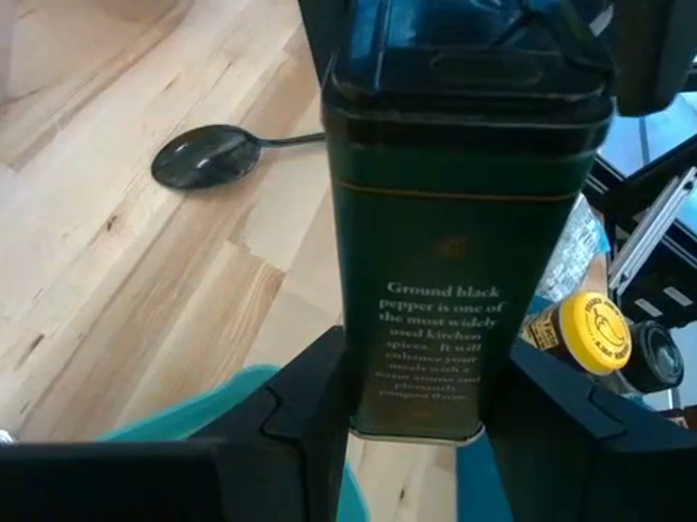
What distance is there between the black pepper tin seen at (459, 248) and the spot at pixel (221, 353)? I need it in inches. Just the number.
9.1

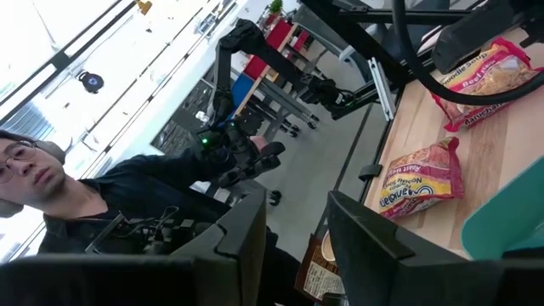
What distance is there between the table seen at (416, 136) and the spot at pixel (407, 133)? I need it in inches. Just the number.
1.2

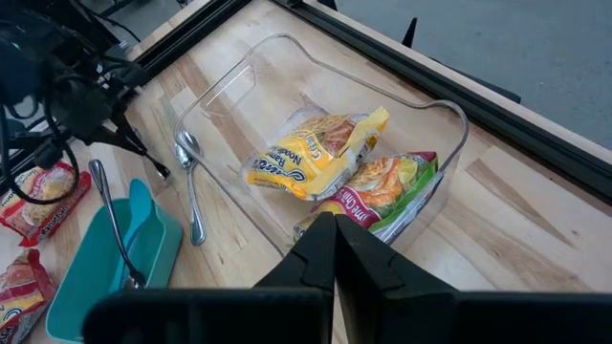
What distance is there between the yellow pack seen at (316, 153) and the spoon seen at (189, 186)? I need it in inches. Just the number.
9.2

